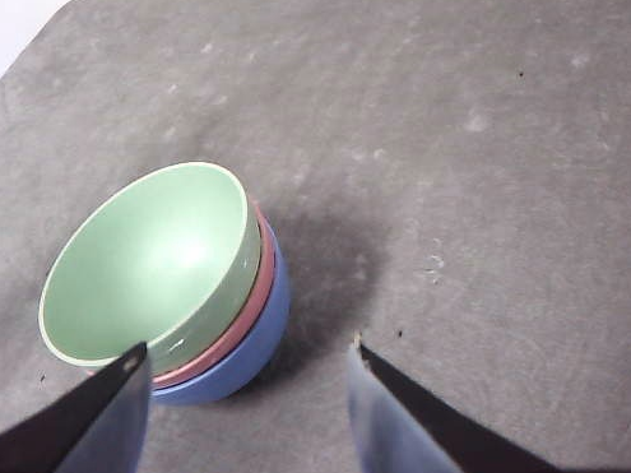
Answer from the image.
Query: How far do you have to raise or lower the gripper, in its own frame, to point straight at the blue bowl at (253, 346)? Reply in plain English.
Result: The up/down move of the end effector in its own frame that lines it up with the blue bowl at (253, 346) is 10.6 cm down.
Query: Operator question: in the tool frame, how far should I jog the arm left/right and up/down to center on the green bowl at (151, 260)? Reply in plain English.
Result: To center the green bowl at (151, 260) on the tool axis, the gripper moves 7.3 cm left and 9.2 cm down.
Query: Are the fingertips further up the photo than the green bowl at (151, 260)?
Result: No.
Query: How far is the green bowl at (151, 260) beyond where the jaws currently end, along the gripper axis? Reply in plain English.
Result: Moving straight along its axis, the tool tip reaches the level of the green bowl at (151, 260) after 27.8 cm.
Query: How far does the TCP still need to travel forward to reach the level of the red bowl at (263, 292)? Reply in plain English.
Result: Looking down the gripper's axis, the fingertips are behind the red bowl at (263, 292) by 18.6 cm.
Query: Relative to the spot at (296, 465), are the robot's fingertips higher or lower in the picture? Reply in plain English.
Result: In the picture, the robot's fingertips appear higher than the spot at (296, 465).
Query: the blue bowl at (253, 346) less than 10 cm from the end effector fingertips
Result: no
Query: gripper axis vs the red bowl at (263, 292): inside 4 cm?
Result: no
